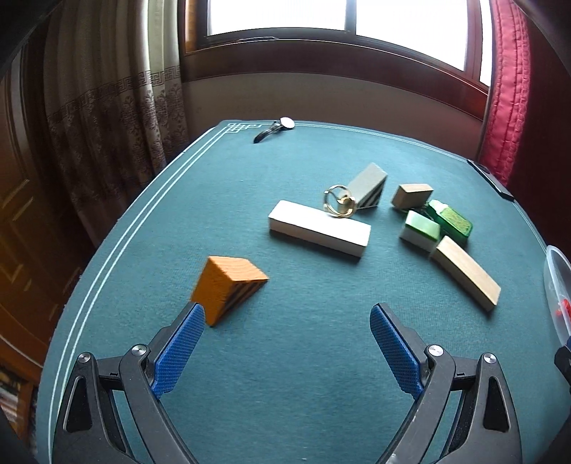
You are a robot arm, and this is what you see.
Were the green-topped block at (421, 230) and the orange wedge block at (228, 287) swapped, would the camera then see the green-topped block at (421, 230) to the right or left of the orange wedge block at (228, 287)?
Answer: left
To drag the green-topped block at (421, 230) away from the orange wedge block at (228, 287), should I pull it rightward in the picture?
Answer: yes
Turn this photo 90° to the right: does the wristwatch end up below or above the small tan block at (410, 195)?
Answer: above
In this photo, which way should my eyes move to go from the small tan block at (410, 195) to the wristwatch, left or right?
Answer: left
Imagine arms parked at each side of the frame. Which arm, right or left, would need to stretch more to reach the long pale wooden block at (464, 273)?
Answer: left
If a depth map placed the grey striped wedge at the distance where the orange wedge block at (228, 287) really is, would the mapped distance for the grey striped wedge be too low or too high?
Answer: too low
